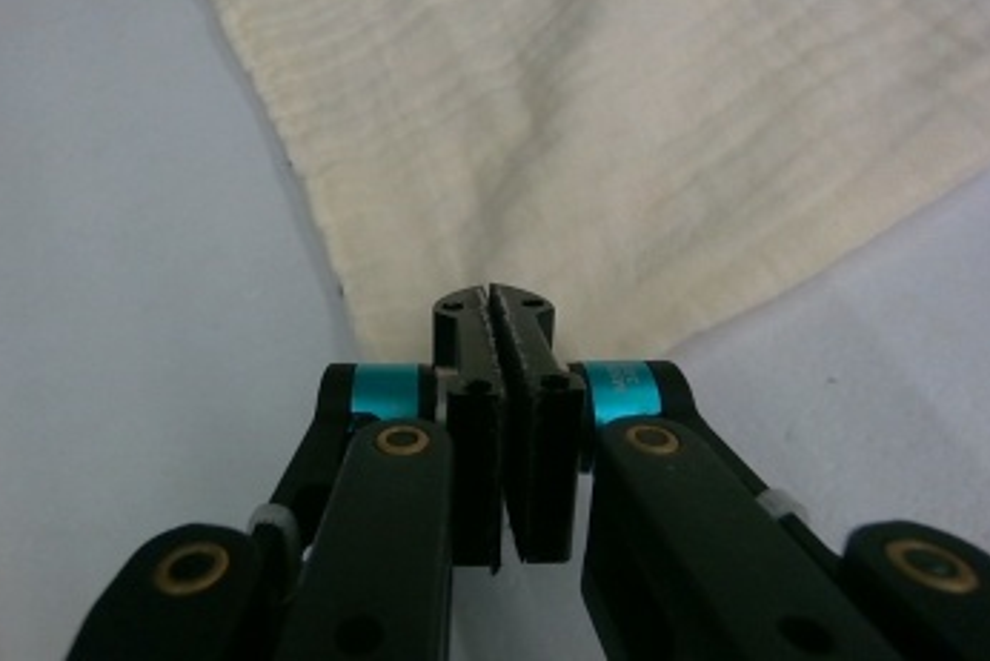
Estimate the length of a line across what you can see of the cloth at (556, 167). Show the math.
Real size ≈ 13.6 cm
Opposite edges: (296, 167), (982, 167)
Apparent size = 982 − 296 = 686 px
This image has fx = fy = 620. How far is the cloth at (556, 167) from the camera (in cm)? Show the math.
Distance = focal length × real size / apparent size = 620 × 13.6 / 686 = 12.3 cm
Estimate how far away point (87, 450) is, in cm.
11.4
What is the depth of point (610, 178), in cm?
12.6
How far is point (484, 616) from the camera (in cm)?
9.1
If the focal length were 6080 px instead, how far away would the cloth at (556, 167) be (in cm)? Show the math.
Distance = focal length × real size / apparent size = 6080 × 13.6 / 686 = 120.5 cm
